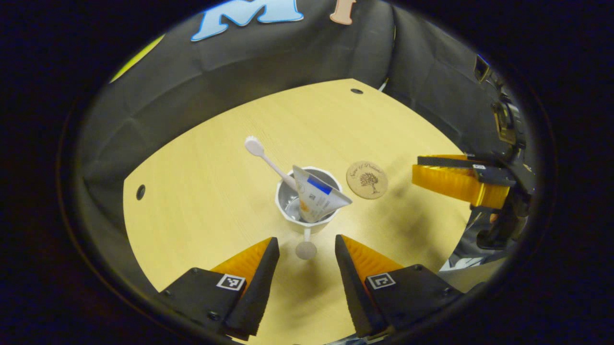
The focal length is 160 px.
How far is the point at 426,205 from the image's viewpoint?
0.261 metres

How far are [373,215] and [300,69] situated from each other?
629 mm

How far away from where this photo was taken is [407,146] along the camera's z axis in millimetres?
362

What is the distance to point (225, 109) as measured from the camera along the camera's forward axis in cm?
46.6

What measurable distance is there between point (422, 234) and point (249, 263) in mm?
317

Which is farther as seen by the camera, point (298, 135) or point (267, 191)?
point (298, 135)

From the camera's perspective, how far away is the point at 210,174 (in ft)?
1.058

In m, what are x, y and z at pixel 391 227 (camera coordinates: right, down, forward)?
(0.158, 0.110, 0.239)

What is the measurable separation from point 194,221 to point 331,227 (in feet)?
0.934

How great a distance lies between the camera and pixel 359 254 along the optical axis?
10.8 cm

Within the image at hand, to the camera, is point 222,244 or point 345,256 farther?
point 222,244

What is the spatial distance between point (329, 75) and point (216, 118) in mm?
532

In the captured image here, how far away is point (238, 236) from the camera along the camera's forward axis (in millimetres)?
232

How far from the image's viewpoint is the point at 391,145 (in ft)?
1.179

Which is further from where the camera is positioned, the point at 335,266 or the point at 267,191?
the point at 267,191

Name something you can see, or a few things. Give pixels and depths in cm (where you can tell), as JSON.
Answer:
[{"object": "white cup", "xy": [287, 216]}, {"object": "toothpaste tube", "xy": [316, 194]}, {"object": "round brown coaster", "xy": [366, 179], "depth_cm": 29.6}, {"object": "wooden desktop", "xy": [201, 191], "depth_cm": 29.6}, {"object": "white toothbrush", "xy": [261, 155]}]

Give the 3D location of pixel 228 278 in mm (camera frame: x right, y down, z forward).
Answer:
(-49, 74, 66)

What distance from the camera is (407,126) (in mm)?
420
